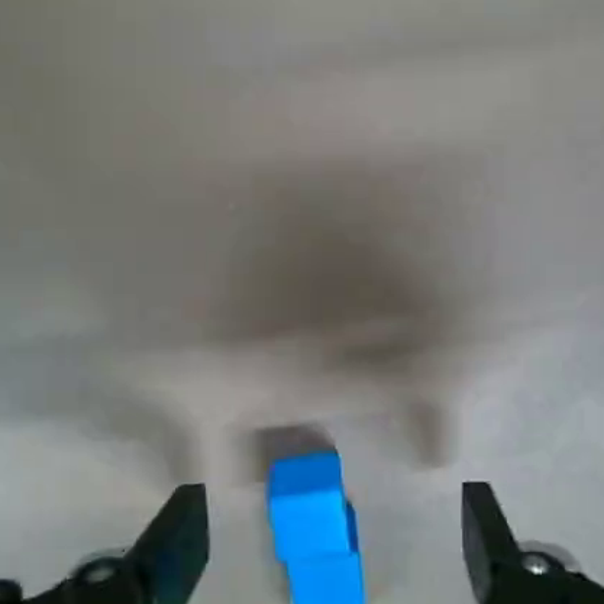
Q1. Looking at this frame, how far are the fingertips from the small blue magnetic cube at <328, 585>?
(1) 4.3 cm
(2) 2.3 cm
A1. (2)

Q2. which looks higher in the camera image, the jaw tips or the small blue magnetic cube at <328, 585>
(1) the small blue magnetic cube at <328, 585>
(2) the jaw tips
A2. (2)

